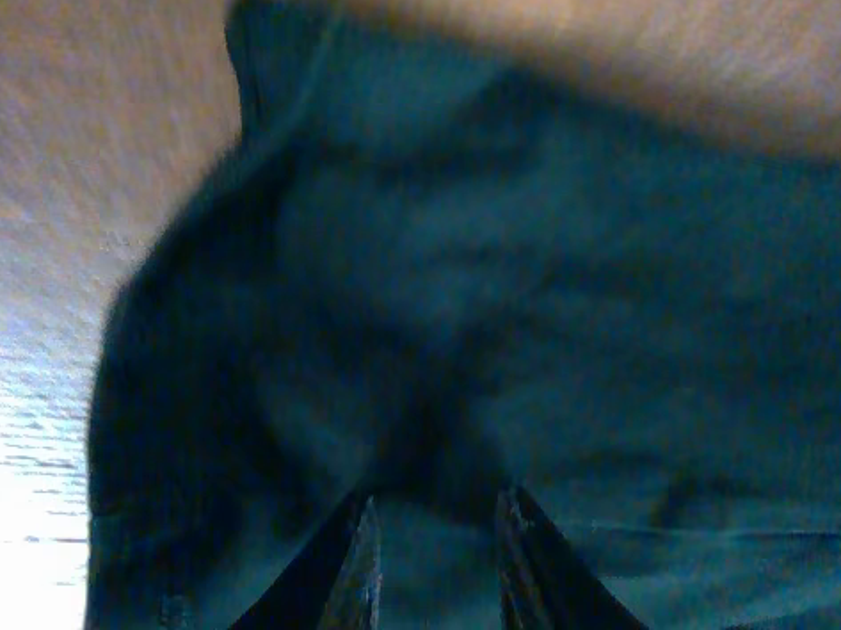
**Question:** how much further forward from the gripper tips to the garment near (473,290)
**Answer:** About 4.3 cm.

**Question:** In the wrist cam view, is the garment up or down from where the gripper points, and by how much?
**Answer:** 2.1 cm up.

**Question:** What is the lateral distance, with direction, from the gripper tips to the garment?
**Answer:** 0.8 cm right.

